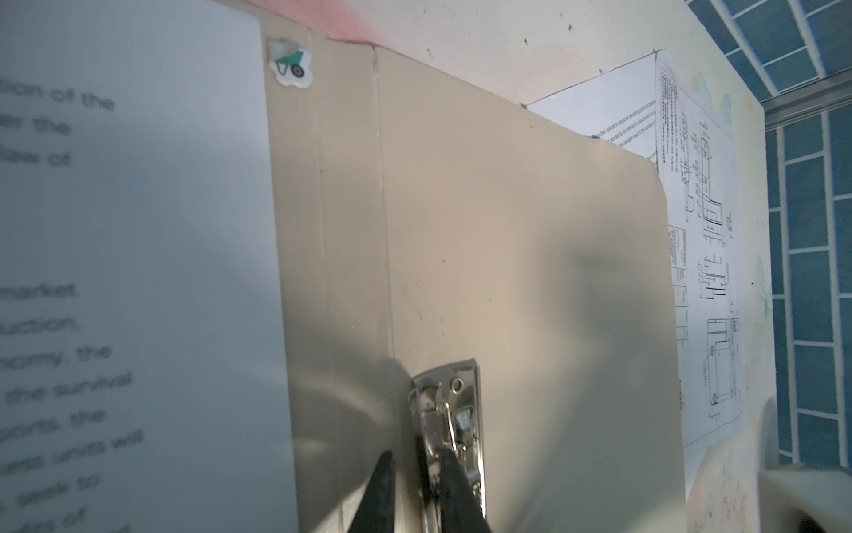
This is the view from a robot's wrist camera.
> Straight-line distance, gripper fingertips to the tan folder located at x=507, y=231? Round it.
Measured from the fingertips, the tan folder located at x=507, y=231 is 9 cm away.
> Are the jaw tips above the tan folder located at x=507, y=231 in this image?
No.
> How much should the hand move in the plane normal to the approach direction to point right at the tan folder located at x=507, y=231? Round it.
In the gripper's own frame, pointing the fingers straight at the tan folder located at x=507, y=231 calls for a shift of 4 cm right and 5 cm up.
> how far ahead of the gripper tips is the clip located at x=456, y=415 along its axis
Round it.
In the gripper's forward direction, the gap from the tips to the clip located at x=456, y=415 measures 2 cm.
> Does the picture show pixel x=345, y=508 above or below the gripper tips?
In the picture, pixel x=345, y=508 is below the gripper tips.
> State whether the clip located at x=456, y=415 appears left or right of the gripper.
To reach the clip located at x=456, y=415, the hand has to go right.
